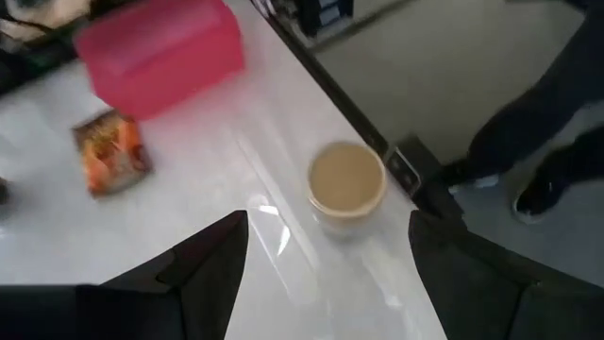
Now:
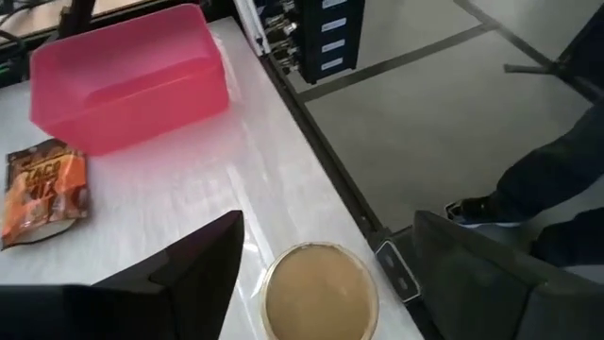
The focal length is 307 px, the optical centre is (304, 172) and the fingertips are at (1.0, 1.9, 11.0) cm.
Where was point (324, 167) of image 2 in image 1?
[333, 101]
